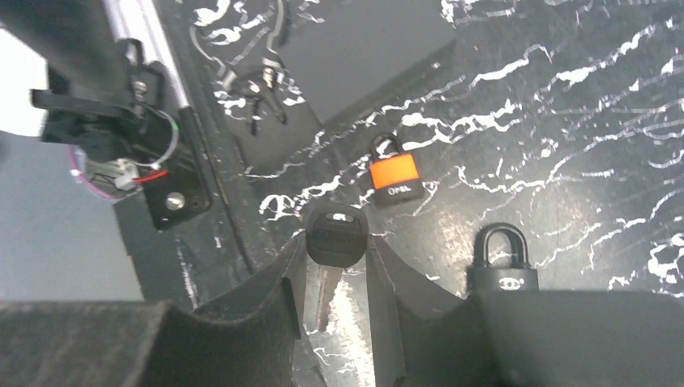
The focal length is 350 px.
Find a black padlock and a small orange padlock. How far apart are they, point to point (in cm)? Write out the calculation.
Black padlock: at (501, 266), depth ~ 32.3 cm
Small orange padlock: at (394, 179), depth ~ 33.0 cm
Offset in the image plane ~ 12.7 cm
Depth offset = 33.0 - 32.3 = 0.7 cm
Total distance = sqrt(offset in the image plane**2 + depth offset**2) = sqrt(12.7**2 + 0.7**2) = 12.7 cm
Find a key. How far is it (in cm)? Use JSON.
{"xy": [337, 236], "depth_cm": 14.5}
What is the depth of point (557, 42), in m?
0.348
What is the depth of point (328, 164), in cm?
36.7
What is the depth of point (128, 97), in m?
0.296
